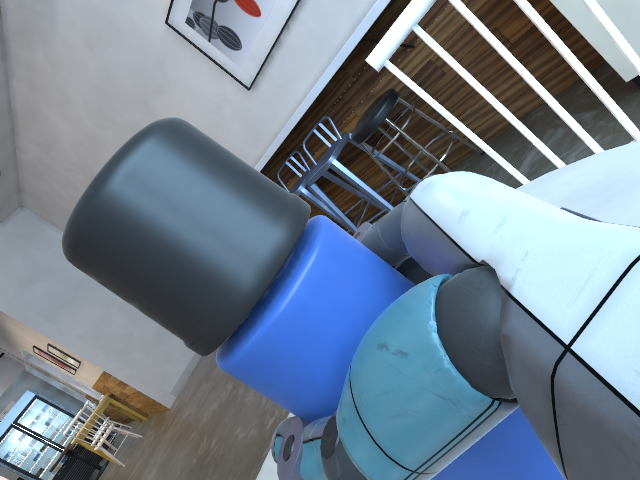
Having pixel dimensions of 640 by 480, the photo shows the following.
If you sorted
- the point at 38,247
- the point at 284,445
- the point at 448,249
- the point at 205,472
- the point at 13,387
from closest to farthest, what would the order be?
the point at 448,249 → the point at 284,445 → the point at 205,472 → the point at 38,247 → the point at 13,387

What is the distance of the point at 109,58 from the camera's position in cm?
313.1

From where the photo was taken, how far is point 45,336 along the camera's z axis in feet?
17.365

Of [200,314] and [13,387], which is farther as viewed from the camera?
[13,387]

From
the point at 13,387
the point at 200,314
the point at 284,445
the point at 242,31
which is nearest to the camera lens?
the point at 200,314

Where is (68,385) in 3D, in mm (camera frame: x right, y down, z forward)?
(-4743, 2744, 7916)

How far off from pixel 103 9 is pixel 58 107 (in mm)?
1392

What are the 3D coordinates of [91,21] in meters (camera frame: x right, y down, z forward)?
(-1.600, -1.530, 2.938)

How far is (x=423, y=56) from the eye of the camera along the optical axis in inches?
88.16

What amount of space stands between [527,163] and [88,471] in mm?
9543

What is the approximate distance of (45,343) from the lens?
5632 mm

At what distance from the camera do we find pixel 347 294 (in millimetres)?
149

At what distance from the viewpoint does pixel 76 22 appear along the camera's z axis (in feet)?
9.832

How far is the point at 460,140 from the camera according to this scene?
239.2 cm

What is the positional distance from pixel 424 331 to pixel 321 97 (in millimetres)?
2731

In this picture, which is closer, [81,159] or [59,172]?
[81,159]

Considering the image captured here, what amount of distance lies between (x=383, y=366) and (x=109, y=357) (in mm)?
6323

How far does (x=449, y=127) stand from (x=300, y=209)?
8.321ft

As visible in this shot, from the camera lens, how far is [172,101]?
3.210 m

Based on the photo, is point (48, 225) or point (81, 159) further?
point (48, 225)

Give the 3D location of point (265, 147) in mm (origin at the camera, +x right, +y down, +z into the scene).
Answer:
(-415, -704, 3194)

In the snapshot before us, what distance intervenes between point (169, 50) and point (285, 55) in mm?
888

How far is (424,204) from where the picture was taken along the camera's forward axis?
0.452 ft
